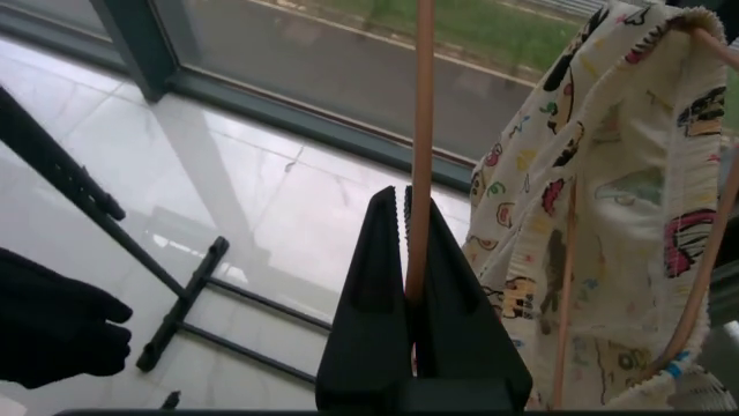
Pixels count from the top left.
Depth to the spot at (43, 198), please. It's 127.6 centimeters away.
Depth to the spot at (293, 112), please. It's 148.7 centimeters away.
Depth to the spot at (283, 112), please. It's 148.7 centimeters away.
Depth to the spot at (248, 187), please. It's 138.9 centimeters away.
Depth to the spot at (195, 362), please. It's 106.6 centimeters away.
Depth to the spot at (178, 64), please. It's 153.9 centimeters away.
